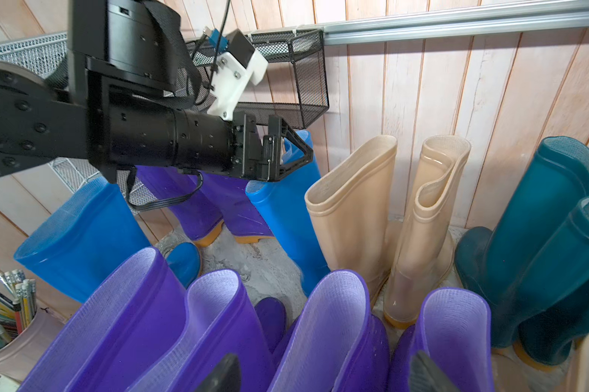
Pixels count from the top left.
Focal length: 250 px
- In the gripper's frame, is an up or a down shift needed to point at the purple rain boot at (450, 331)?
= down
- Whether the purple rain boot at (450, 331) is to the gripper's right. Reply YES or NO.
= YES.
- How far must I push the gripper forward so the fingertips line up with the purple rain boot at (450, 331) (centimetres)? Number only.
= 6.1
